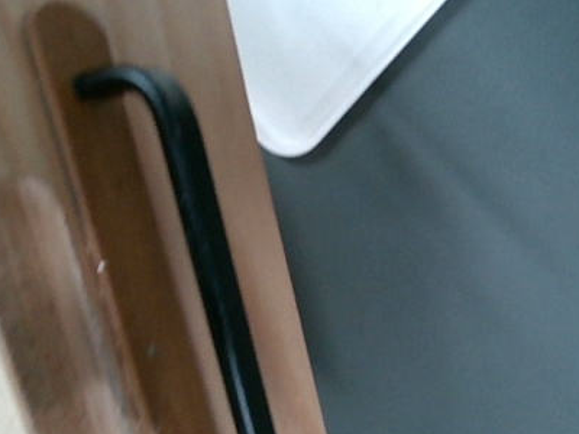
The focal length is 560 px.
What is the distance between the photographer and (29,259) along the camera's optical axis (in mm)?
159

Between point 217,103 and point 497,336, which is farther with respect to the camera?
point 497,336

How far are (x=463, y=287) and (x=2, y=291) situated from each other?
1.042 feet

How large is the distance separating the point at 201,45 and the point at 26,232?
0.383 feet

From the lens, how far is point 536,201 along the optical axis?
36.3 centimetres

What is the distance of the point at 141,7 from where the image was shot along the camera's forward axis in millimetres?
209

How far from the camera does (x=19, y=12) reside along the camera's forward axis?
163mm

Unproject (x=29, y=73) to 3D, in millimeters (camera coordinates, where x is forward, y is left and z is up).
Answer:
(161, 69, 38)

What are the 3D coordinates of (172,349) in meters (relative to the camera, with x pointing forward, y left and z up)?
(0.188, 0.039, -0.044)

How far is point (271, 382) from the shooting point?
24.6 centimetres

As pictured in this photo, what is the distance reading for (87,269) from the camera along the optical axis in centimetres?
16.6

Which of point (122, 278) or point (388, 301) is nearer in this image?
point (122, 278)

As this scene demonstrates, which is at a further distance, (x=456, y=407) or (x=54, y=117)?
(x=456, y=407)

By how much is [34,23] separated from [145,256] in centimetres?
7.2

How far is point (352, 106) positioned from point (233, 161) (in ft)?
0.597

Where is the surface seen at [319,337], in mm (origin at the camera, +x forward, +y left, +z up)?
(459, -25, -101)

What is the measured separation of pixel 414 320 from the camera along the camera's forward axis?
1.371 ft

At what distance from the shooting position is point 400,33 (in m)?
0.382

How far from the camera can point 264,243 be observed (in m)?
0.263

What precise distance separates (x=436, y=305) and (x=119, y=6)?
11.84 inches

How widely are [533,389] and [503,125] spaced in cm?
19.4

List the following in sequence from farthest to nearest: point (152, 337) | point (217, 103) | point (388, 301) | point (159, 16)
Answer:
point (388, 301), point (217, 103), point (159, 16), point (152, 337)

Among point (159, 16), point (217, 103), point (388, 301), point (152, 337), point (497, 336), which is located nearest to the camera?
point (152, 337)
